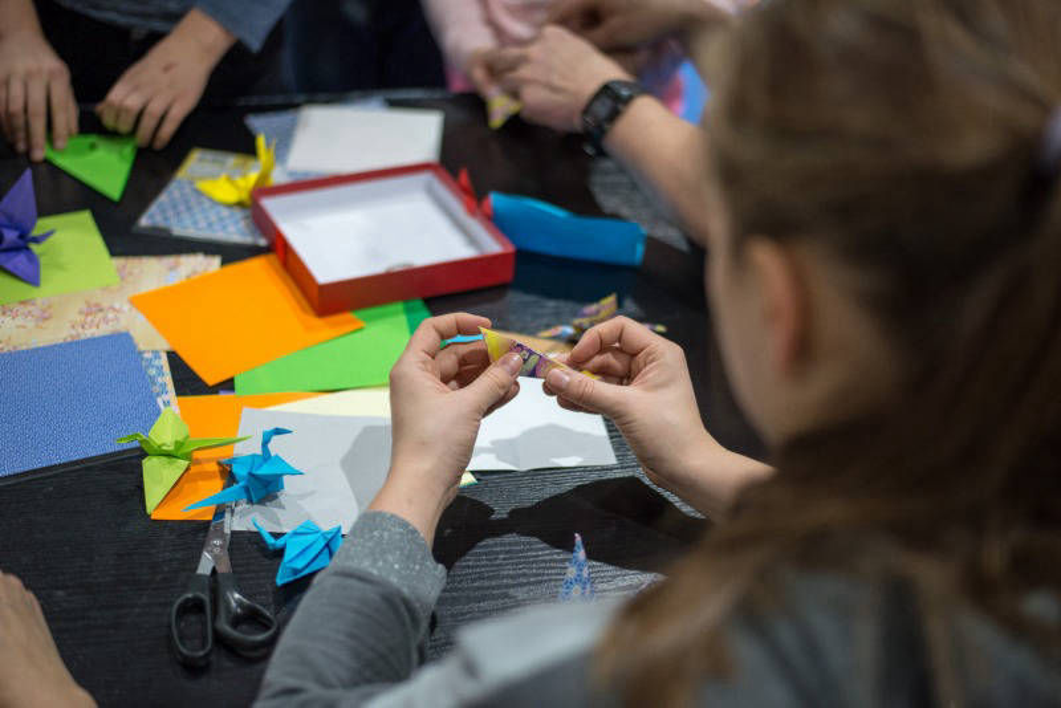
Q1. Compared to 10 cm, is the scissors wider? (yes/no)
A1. no

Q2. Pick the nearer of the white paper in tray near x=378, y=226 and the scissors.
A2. the scissors

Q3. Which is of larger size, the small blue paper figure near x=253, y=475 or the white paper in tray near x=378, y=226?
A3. the white paper in tray

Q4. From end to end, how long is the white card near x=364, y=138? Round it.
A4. about 16 cm

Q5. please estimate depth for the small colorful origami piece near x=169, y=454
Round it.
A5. about 116 cm

